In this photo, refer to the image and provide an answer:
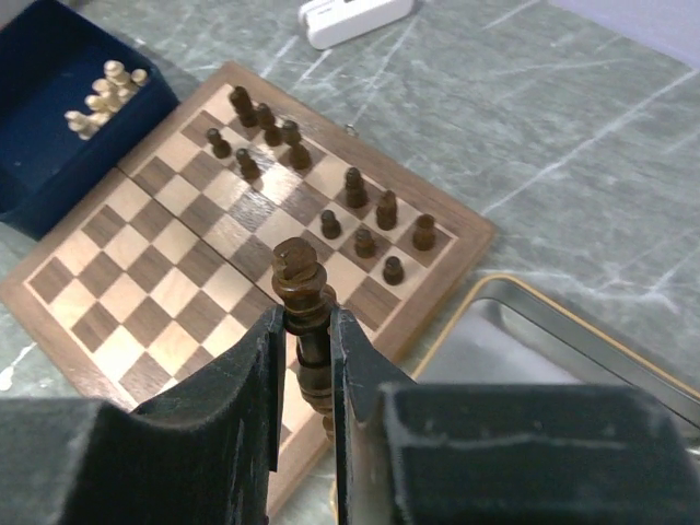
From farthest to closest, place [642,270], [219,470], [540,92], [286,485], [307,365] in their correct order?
[540,92]
[642,270]
[286,485]
[307,365]
[219,470]

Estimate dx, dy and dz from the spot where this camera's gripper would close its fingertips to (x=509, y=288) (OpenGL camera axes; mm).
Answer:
(116, 1, -167)

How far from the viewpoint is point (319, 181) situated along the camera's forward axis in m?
0.378

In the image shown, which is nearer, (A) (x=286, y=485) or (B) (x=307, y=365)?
(B) (x=307, y=365)

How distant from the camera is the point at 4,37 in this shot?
1.435 ft

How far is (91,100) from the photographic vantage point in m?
0.432

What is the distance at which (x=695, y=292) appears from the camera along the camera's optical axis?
0.343 meters

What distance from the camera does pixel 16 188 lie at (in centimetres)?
43.6

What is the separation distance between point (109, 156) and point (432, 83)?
0.957 feet

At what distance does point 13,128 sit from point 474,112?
1.489 ft

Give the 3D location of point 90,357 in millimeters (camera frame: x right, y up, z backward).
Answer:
(-195, -71, -346)

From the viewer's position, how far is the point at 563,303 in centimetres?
35.0

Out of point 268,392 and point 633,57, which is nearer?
point 268,392

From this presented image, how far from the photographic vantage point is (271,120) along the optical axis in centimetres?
37.1

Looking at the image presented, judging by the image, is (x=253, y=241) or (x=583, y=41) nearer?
(x=253, y=241)

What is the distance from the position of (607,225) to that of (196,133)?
0.343m

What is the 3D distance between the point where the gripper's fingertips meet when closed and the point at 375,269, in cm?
20.1

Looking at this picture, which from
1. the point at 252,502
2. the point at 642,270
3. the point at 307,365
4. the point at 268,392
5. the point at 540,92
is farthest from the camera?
the point at 540,92

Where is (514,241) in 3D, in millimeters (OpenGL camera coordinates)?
(126, 16, -371)

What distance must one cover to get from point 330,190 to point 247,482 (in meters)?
0.317

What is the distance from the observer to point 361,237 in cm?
33.5

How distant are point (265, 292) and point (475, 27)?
0.318m

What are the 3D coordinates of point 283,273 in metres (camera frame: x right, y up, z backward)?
(-0.019, -0.003, -0.132)

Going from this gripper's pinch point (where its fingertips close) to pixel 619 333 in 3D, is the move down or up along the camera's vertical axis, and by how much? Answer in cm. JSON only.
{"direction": "down", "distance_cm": 3.1}

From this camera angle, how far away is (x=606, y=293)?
350mm

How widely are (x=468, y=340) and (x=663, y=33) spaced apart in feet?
1.025

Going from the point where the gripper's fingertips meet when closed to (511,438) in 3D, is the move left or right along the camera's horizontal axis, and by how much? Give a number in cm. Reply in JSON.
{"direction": "right", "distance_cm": 2.3}
